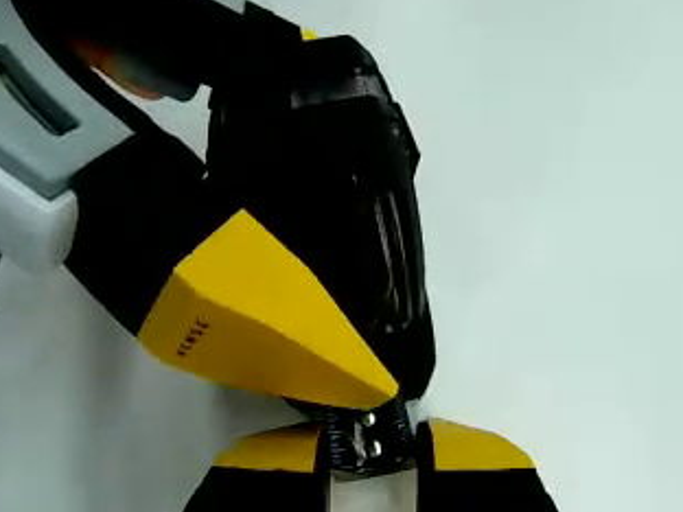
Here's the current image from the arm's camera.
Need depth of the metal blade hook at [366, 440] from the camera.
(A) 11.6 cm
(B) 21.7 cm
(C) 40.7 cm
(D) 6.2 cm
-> (A)
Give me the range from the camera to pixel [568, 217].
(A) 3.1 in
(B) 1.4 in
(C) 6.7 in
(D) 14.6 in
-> (C)
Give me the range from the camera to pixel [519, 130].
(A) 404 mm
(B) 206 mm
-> (B)
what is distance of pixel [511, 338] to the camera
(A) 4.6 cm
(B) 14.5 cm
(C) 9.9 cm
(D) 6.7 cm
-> (B)
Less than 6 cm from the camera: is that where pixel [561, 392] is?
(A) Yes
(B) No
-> (B)
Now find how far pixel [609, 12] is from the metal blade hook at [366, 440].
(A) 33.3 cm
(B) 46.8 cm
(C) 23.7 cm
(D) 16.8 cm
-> (A)
